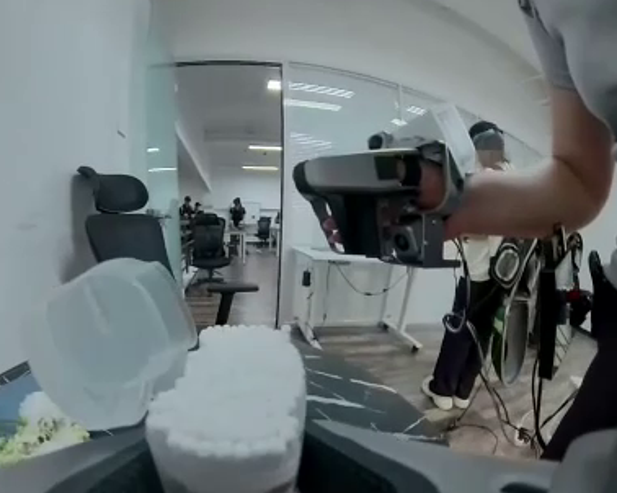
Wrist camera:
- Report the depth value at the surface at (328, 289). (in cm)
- Estimated at 193 centimetres.
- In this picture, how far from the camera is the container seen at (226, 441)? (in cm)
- Looks like 4 centimetres.
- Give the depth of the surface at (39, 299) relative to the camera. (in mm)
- The camera is 380 millimetres from the surface at (39, 299).
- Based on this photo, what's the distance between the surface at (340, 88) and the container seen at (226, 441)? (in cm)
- It comes to 273 centimetres.
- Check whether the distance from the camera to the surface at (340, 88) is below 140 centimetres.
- No.
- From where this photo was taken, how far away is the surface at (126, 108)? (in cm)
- The surface at (126, 108) sits about 100 centimetres away.
